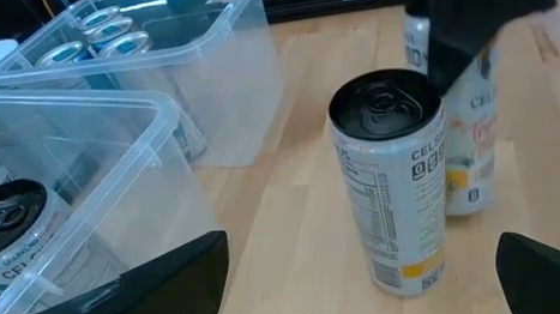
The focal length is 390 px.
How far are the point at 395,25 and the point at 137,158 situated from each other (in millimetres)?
442

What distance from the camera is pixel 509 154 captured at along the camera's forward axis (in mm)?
332

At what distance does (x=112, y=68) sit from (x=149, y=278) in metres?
0.31

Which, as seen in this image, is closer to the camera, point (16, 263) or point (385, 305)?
point (16, 263)

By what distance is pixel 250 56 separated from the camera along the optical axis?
1.364 ft

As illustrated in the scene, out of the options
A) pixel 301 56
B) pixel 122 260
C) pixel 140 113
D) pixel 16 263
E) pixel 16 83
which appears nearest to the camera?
pixel 16 263

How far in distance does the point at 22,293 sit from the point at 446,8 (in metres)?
0.24

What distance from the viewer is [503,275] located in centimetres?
9.5

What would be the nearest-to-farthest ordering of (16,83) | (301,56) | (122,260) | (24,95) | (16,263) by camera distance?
(16,263) < (122,260) < (24,95) < (16,83) < (301,56)

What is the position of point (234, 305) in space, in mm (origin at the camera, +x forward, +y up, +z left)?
(306, -118, 36)

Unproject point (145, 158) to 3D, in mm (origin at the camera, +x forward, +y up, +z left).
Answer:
(246, -2, 81)

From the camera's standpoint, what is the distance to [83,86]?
377 millimetres

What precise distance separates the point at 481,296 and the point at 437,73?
0.522ft

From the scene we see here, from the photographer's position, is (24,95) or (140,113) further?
(24,95)

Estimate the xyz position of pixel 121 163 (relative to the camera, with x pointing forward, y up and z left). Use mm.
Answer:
(239, -4, 93)

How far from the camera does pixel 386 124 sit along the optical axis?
180mm

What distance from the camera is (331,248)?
1.037 feet

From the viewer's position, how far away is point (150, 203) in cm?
26.5

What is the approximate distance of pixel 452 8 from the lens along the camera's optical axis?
0.19 metres

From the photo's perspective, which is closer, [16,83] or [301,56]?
[16,83]

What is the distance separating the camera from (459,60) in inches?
7.70

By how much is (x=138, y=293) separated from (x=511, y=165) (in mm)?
339

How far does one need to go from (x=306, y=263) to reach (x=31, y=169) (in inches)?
11.85
